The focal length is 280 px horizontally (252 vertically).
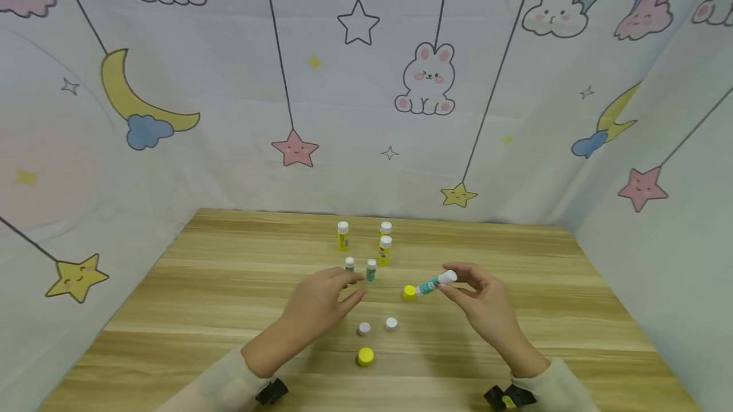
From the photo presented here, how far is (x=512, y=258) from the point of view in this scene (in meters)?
0.662

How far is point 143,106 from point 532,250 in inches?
36.01

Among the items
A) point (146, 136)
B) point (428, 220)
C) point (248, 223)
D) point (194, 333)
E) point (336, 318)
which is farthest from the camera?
point (428, 220)

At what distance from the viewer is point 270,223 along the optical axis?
2.326 feet

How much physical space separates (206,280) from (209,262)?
4.5cm

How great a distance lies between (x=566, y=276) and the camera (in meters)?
0.626

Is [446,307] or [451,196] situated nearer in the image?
[446,307]

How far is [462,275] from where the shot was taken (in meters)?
0.449

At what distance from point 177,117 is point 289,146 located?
227 mm

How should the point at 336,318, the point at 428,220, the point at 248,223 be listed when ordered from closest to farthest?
the point at 336,318, the point at 248,223, the point at 428,220

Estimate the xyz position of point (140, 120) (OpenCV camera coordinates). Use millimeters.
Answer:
(-452, -187, 550)

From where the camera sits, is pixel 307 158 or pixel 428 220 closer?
pixel 307 158

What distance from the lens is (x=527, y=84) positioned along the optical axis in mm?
518

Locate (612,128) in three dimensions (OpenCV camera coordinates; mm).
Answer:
(527, -188, 612)

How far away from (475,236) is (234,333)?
22.58 inches

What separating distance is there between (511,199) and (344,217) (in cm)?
43.1

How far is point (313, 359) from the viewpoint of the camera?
18.66 inches

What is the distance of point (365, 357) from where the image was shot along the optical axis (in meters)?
0.461

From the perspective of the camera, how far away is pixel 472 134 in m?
0.589

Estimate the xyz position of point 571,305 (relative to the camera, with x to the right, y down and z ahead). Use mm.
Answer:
(409, 225, 571)

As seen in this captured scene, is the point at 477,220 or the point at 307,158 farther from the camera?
the point at 477,220

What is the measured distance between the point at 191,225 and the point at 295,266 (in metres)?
0.306

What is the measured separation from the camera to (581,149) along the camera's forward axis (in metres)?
0.614
